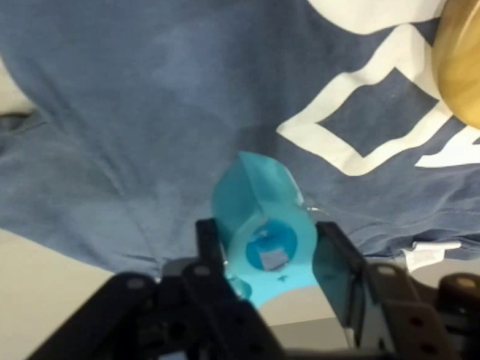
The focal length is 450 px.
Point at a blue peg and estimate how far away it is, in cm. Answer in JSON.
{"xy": [276, 196], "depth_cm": 14.6}
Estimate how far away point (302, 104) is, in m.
0.216
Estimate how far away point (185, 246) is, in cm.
33.0
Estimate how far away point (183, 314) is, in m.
0.118
